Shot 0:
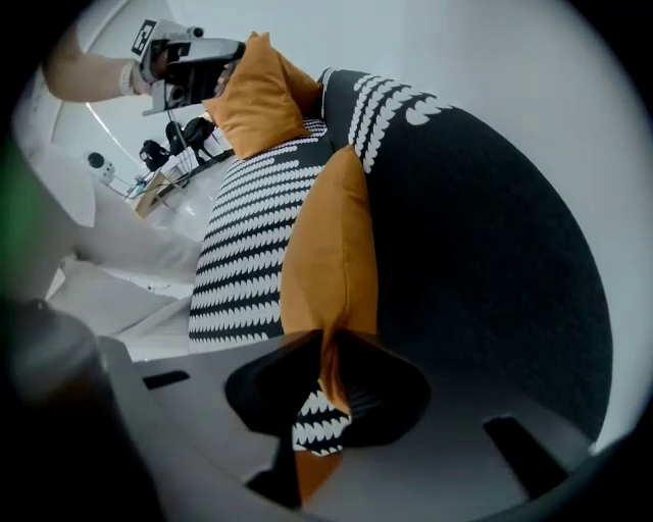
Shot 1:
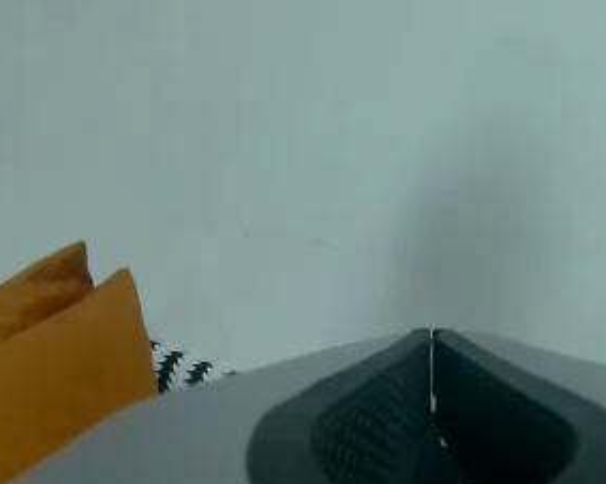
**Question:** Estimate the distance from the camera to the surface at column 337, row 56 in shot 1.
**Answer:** About 588 mm.

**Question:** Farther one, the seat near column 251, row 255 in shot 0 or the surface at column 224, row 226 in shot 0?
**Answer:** The surface at column 224, row 226 in shot 0.

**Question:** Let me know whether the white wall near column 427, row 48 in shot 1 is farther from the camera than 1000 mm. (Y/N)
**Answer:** N.

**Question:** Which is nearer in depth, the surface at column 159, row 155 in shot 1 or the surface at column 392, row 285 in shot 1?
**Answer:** The surface at column 392, row 285 in shot 1.

